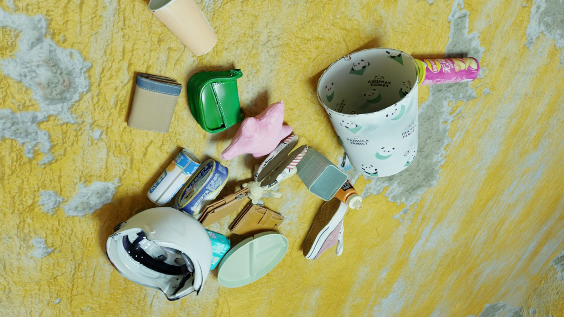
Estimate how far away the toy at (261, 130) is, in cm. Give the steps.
Edge pixels: (221, 155), (283, 121)
Actual size ~ 16.5 cm
Apparent size = sqrt((283 - 221)**2 + (155 - 121)**2) = 71 px
Focal length ~ 400 px
Distance from the camera = focal length * actual size / apparent size = 400 * 16.5 / 71 = 93.0 cm
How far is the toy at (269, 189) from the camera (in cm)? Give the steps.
Edge pixels: (241, 187), (296, 168)
Actual size ~ 15.2 cm
Apparent size = sqrt((296 - 241)**2 + (187 - 168)**2) = 58 px
Distance from the camera = focal length * actual size / apparent size = 400 * 15.2 / 58 = 104.8 cm
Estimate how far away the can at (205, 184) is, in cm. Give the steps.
Edge pixels: (220, 164), (184, 211)
Actual size ~ 14.2 cm
Apparent size = sqrt((220 - 184)**2 + (211 - 164)**2) = 59 px
Distance from the camera = focal length * actual size / apparent size = 400 * 14.2 / 59 = 96.3 cm
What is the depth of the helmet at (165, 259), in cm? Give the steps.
Edge pixels: (106, 253), (212, 253)
Actual size ~ 24.5 cm
Apparent size = 212 - 106 = 106 px
Distance from the camera = focal length * actual size / apparent size = 400 * 24.5 / 106 = 92.5 cm
